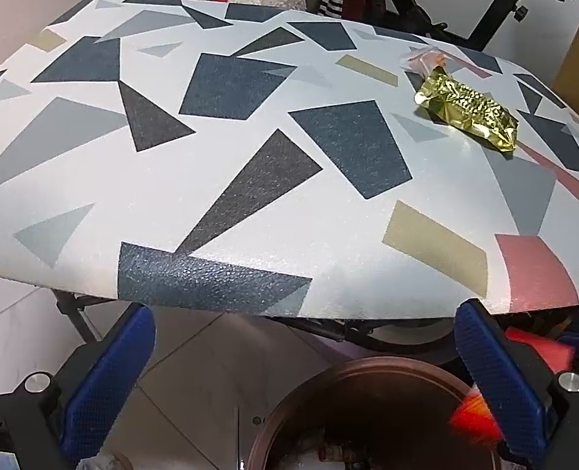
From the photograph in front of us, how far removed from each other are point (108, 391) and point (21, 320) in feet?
2.512

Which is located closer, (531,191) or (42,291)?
(531,191)

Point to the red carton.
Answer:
(475, 418)

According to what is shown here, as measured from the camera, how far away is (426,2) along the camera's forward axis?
1228 millimetres

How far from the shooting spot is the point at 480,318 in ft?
0.325

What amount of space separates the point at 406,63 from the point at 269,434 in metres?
0.517

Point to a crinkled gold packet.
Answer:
[468,110]

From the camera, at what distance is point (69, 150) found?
269mm

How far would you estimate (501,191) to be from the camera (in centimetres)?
32.4

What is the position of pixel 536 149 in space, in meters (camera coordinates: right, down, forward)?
(0.314, -0.102, 0.399)

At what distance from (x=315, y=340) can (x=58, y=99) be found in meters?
0.608

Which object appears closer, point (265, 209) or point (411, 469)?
point (265, 209)

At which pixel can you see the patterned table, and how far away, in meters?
(280, 156), 0.305 meters

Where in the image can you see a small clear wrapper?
[428,59]

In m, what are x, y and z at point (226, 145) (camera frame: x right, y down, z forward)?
(-0.053, -0.073, 0.303)

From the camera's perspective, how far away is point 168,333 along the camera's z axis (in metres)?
0.703

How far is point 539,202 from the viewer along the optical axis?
1.062 ft

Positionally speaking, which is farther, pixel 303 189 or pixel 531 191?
pixel 531 191

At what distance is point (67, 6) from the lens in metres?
0.823

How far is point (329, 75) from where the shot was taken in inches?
16.83

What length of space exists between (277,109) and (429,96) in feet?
0.579
